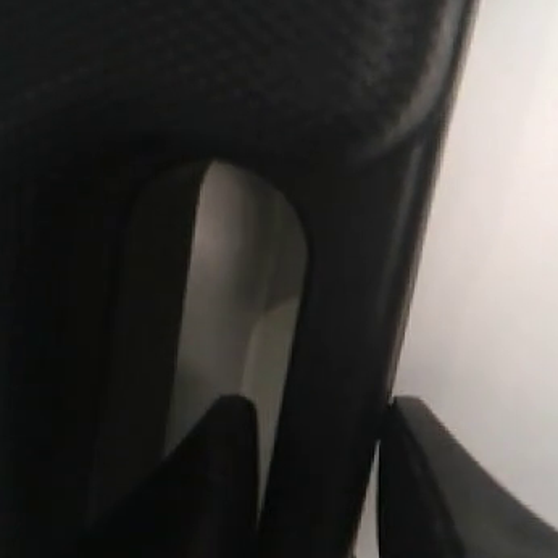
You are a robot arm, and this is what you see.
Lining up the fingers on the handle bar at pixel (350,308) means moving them 0.4 cm to the right and 3.3 cm up.
